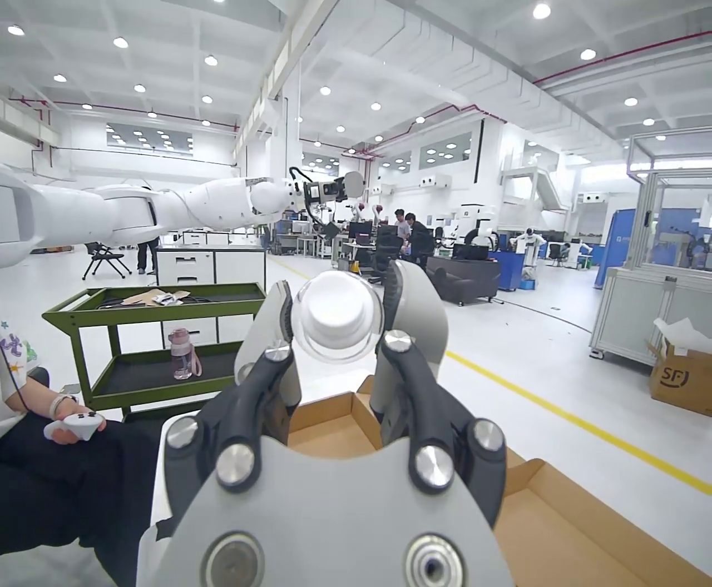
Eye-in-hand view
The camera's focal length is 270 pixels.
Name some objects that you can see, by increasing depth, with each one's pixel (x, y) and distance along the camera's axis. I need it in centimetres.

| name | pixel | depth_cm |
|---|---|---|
| green utility cart | [129, 380] | 103.8 |
| pink water bottle | [185, 363] | 110.1 |
| white drawer cabinet | [186, 268] | 172.7 |
| white drawer cabinet | [240, 266] | 186.8 |
| white drawer cabinet | [202, 331] | 191.9 |
| white drawer cabinet | [231, 328] | 203.0 |
| black sofa | [460, 282] | 340.3 |
| black office chair | [389, 245] | 449.2 |
| black office chair | [556, 255] | 562.8 |

